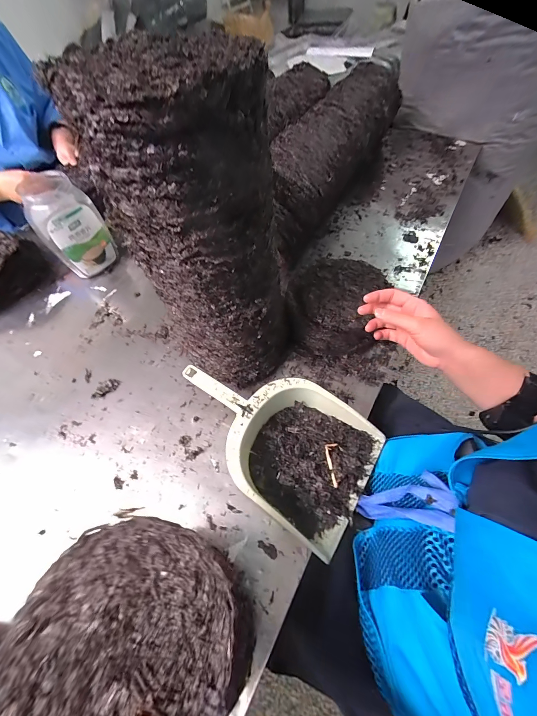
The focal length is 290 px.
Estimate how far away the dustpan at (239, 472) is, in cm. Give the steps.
Endpoints: (182, 376), (349, 518)
Physical size ≈ 37.5 cm
Size in pixels = √((349 − 182)² + (518 − 376)²) = 219 px
Distance = focal length × physical size / size in pixels = 290 × 37.5 / 219 = 49.7 cm
